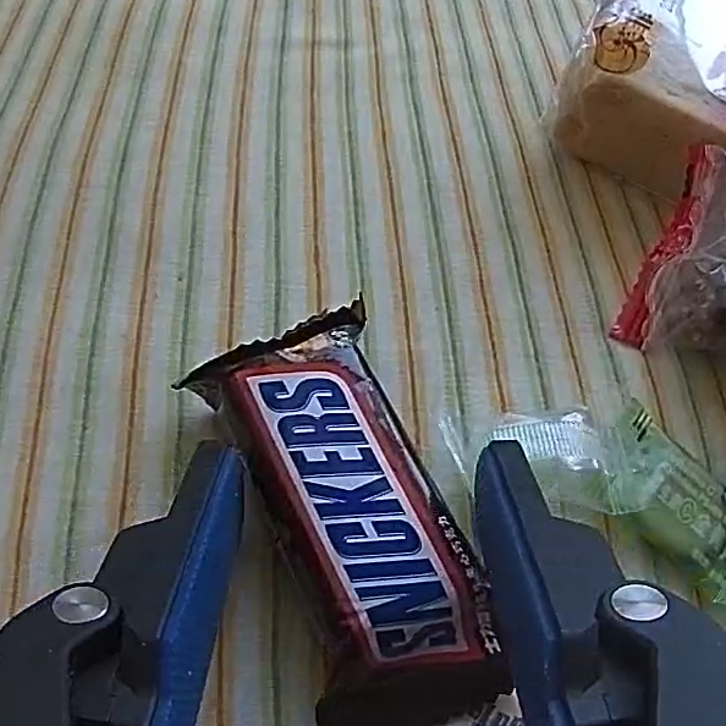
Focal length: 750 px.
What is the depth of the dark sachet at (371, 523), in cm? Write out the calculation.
Actual size ≈ 2.7 cm
Edge pixels: (284, 559), (441, 495)
Size in the image = sqrt((441 - 284)^2 + (559 - 495)^2) = 170 px
Depth = focal length * actual size / size in the image = 750 * 2.7 / 170 = 11.9 cm
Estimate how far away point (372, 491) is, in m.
0.118
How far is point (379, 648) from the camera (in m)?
0.105
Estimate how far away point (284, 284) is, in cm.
16.4
